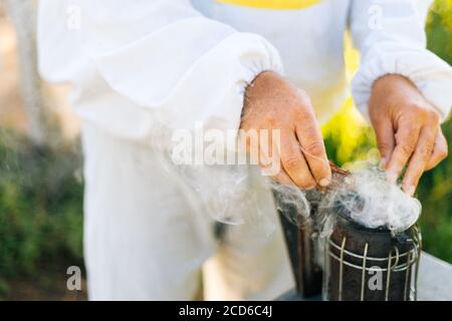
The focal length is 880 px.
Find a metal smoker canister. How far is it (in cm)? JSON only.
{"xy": [370, 263], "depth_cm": 102.9}
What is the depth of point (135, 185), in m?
1.313
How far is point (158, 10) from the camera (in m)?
1.081
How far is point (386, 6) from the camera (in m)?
1.239
